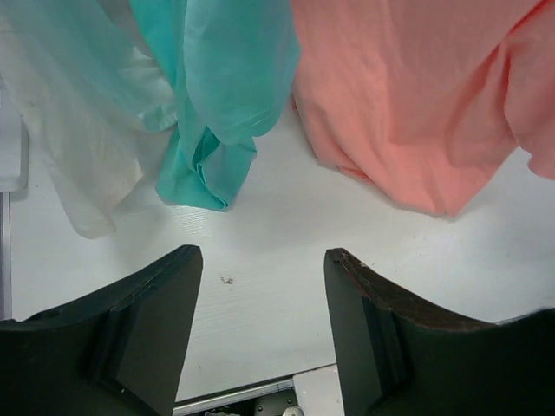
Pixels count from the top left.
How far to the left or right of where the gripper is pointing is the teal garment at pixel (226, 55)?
I'd say 2.7 cm left.
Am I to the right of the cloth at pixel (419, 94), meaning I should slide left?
nope
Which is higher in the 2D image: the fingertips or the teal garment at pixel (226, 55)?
In the 2D image, the teal garment at pixel (226, 55) appears higher than the fingertips.
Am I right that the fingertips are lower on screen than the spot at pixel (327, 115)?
Yep.
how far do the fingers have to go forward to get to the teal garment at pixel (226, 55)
14.1 cm or so.
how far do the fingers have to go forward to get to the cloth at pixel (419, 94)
Looks like 30.2 cm.
